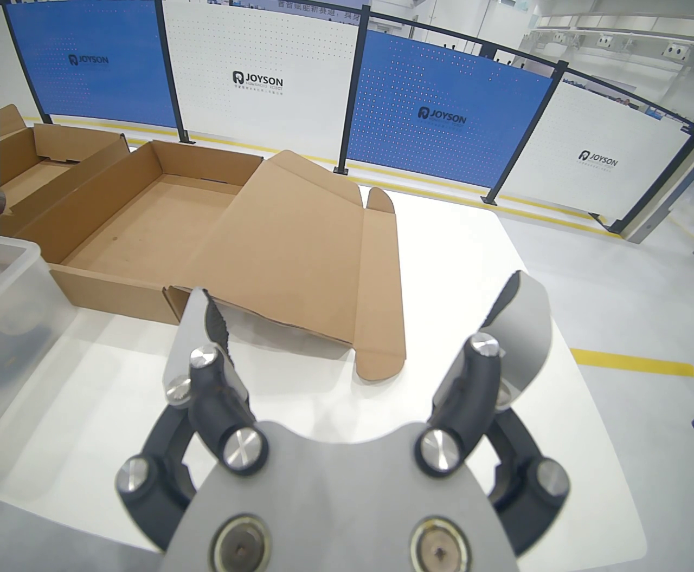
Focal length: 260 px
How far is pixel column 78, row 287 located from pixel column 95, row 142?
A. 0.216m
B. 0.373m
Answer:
B
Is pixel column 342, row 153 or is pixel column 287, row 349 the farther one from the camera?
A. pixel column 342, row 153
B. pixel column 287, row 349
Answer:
A
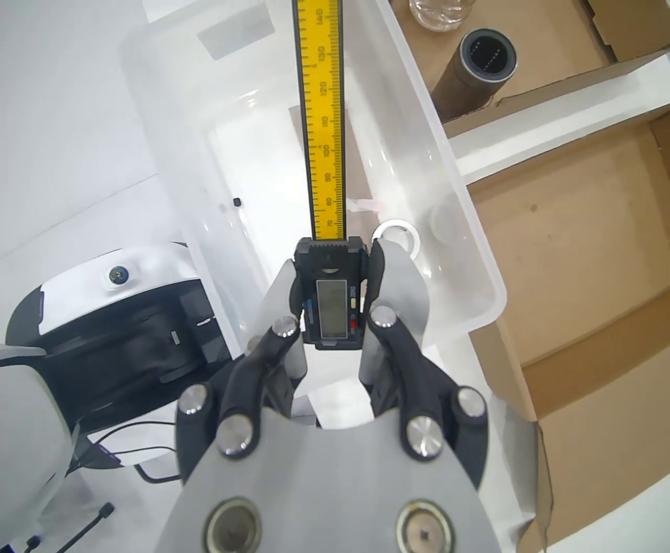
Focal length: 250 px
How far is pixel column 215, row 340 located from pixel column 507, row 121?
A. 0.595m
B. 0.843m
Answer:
B
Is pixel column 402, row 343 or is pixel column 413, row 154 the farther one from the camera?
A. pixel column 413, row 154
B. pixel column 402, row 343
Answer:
A
